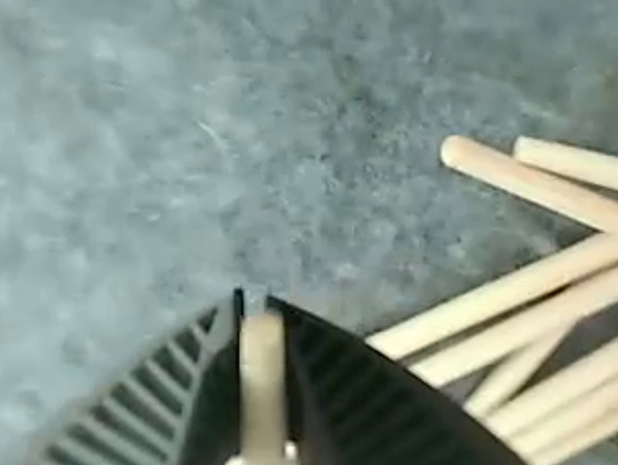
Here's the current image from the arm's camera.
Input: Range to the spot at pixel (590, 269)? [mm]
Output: 170 mm
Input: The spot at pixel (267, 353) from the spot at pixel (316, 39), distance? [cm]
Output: 6.9 cm
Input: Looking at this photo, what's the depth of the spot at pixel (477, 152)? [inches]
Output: 6.5 in
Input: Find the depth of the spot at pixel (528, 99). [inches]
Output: 6.6 in
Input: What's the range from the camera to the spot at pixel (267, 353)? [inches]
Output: 4.7 in
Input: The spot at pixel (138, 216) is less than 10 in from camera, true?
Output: yes
